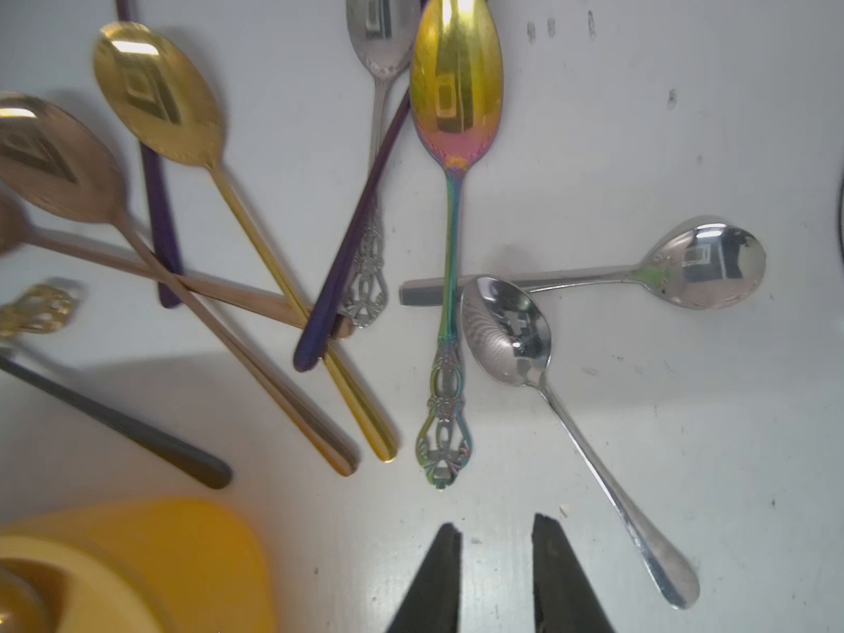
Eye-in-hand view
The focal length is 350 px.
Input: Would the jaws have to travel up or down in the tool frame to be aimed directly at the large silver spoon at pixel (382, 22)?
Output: up
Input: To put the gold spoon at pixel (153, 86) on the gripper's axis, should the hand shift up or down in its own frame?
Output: up
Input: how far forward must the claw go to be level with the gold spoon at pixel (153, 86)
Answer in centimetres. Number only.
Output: 12.2
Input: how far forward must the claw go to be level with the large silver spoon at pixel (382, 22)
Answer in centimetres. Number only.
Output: 15.3
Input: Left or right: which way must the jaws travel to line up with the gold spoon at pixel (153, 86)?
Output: left
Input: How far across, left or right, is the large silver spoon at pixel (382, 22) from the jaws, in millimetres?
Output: left: 48
